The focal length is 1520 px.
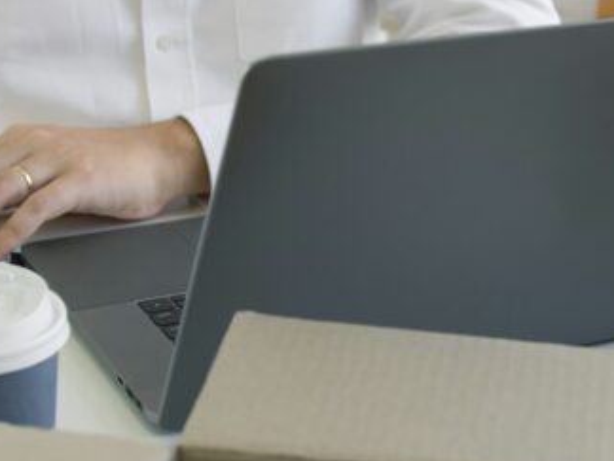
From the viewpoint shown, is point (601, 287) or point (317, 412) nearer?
point (317, 412)

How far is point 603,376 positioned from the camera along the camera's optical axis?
67cm

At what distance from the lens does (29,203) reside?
1161 mm

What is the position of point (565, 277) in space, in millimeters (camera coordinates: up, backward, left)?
(-29, -936, -160)

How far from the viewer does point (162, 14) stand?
1.57 meters

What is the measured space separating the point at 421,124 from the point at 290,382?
0.62 feet

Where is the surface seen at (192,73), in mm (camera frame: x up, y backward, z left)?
(166, -1598, 121)

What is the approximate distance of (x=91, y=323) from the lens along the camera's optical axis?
1045mm

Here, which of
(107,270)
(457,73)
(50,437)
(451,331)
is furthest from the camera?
(107,270)

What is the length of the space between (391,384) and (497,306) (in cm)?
27

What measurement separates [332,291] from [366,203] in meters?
0.06

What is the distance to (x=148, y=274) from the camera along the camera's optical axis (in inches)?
44.0

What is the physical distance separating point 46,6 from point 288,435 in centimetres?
102

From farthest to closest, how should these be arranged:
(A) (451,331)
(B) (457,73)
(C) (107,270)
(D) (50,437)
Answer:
(C) (107,270) > (A) (451,331) > (B) (457,73) > (D) (50,437)

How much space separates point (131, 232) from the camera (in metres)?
1.19

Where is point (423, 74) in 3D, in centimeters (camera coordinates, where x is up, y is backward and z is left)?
(8, -77, -6)

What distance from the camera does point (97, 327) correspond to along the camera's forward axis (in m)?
1.04

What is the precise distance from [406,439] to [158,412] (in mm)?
325

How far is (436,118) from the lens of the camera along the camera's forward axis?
787mm

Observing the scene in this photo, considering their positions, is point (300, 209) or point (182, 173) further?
point (182, 173)

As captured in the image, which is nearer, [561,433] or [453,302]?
[561,433]

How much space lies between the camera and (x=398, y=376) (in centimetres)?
67

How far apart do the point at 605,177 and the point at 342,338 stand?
255 millimetres
